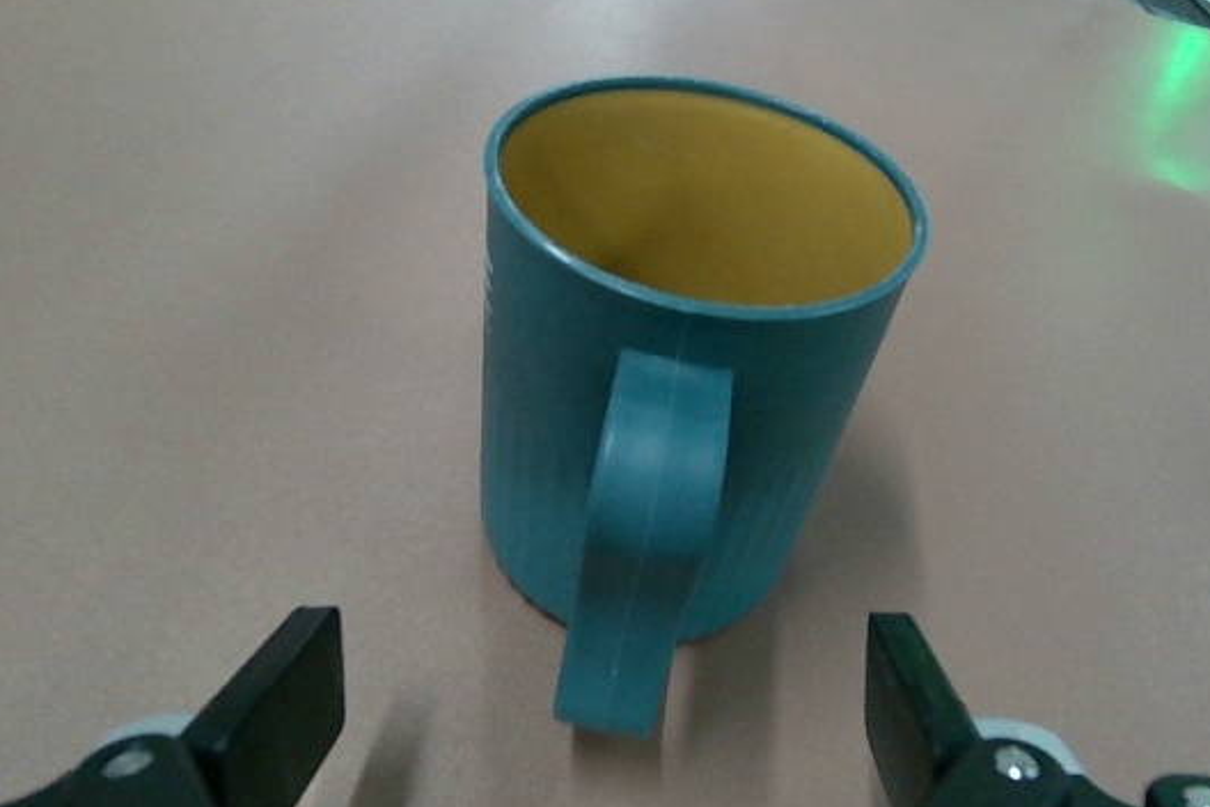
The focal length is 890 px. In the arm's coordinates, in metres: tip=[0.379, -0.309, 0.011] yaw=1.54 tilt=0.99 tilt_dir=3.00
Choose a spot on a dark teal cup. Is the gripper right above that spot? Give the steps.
Dark teal cup: pixel (706, 248)
Going straight down, the gripper lands at: (609, 627)
Offset right in the image: about 0.016 m
Offset up in the image: about 0.082 m
Image right, in the arm's axes = (cos(yaw), sin(yaw)) = (cos(1.54), sin(1.54)) = (0.031, 1.000)
Image up, in the arm's axes = (-sin(yaw), cos(yaw)) = (-1.000, 0.031)
Move = offset right * image right + offset up * image up = 0.016 * (0.031, 1.000) + 0.082 * (-1.000, 0.031) = (-0.082, 0.019) m
Target = tip + move = (0.379, -0.309) + (-0.082, 0.019) = (0.297, -0.290) m
Length of the move = sqrt((-0.082)^2 + 0.019^2) = 0.084 m
Lined up (within 0.02 m)? 0.084 >= 0.02, so no
